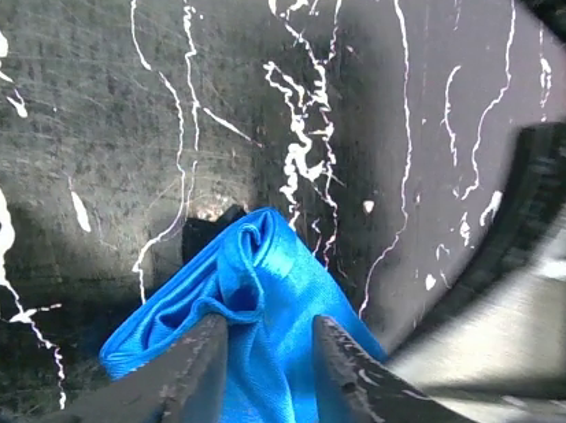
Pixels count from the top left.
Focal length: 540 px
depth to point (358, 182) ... 8 inches
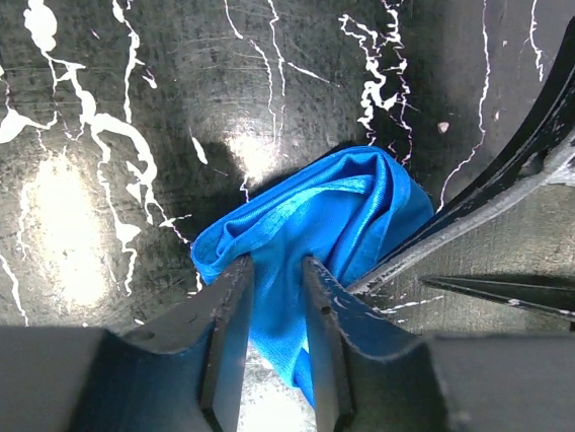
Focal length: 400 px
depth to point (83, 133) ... 5 inches
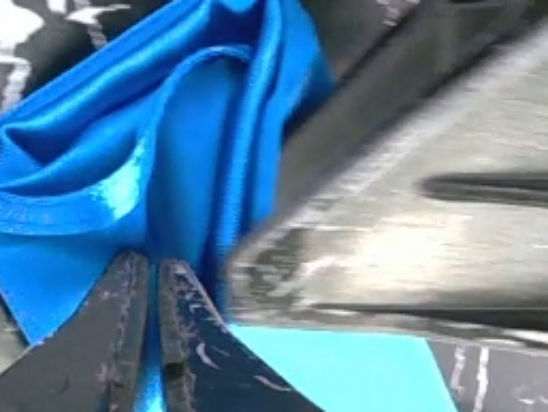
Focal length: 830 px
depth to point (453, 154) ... 5 inches
